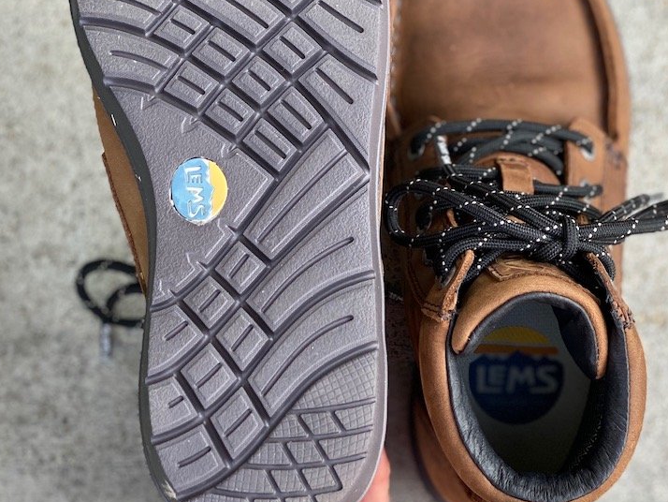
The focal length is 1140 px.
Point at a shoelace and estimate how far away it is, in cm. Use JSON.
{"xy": [518, 212], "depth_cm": 46.9}
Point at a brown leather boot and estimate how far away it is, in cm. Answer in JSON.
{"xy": [241, 164], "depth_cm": 44.6}
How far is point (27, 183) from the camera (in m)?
0.585
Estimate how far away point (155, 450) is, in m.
0.435
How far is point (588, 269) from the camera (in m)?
0.460
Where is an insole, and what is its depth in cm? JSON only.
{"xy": [526, 389], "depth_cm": 49.7}
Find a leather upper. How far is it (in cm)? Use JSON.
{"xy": [509, 66], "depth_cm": 56.9}
